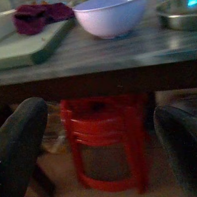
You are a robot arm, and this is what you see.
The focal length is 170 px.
**Question:** Order the surface at 47,8 and the surface at 103,75 by distance to the camera: which is closest?
**Answer:** surface at 103,75

**Question:** Quick check: how far is the lilac bowl seen at 110,16 from the surface at 47,8? Measure in mm. No need to be exact.
**Answer:** 293

**Question:** How far would I have to move to get from the surface at 59,20 to the surface at 186,103 in a straight line? Measure in mm. No need to be exact.
**Answer:** 691

**Question:** Which is nearer in depth, the surface at 59,20 or the lilac bowl seen at 110,16?
**Answer:** lilac bowl seen at 110,16

**Question:** Estimate the camera's range to the surface at 150,33. Measure in mm. No need to be exact.
**Answer:** 308

**Question:** What's the extra depth of the surface at 124,122 beyond the surface at 15,80? Measure in mm. No need to be exact.
**Answer:** 257

**Question:** What distance separates the surface at 186,103 from the camera? Measure in mm. No need to be exact.
**Answer:** 825

